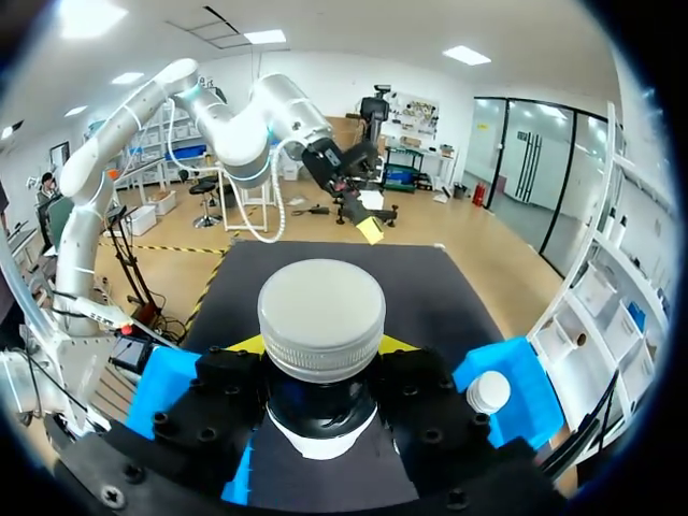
### Which is farther from the spot the photo was taken from, the surface at (483, 106) or the surface at (402, 303)?
a) the surface at (402, 303) b) the surface at (483, 106)
b

### how far is the surface at (483, 106) from the surface at (501, 364) in real life
a) 4.92 m b) 8.57 m c) 14.95 m d) 26.05 m
a

### the camera and the surface at (471, 176) less than 6 m apart?
a) No b) Yes
b

